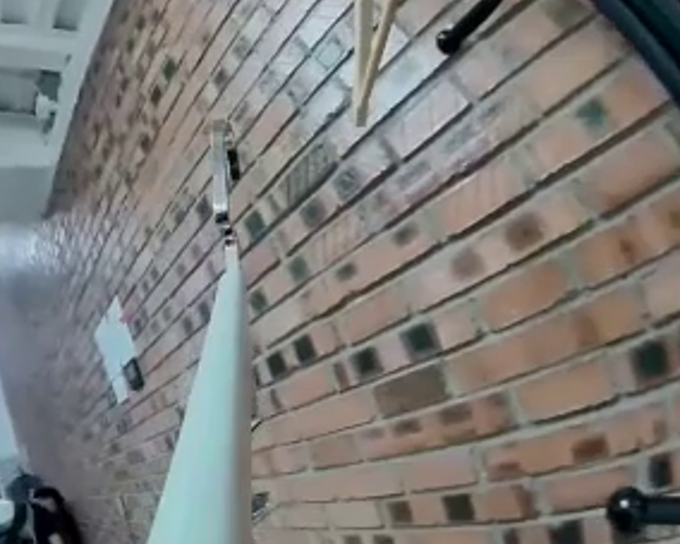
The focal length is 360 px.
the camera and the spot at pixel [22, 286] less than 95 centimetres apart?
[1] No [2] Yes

[1]

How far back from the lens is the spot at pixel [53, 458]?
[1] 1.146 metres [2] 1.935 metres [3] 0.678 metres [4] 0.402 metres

[2]

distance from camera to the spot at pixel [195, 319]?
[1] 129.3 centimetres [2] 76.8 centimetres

[2]

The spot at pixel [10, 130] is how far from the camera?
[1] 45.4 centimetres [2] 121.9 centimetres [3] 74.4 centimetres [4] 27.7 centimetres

[2]

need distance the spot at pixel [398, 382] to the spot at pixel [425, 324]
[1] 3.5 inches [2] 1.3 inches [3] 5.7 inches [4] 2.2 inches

[1]

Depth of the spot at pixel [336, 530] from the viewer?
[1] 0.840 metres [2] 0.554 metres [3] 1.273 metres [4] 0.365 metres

[2]

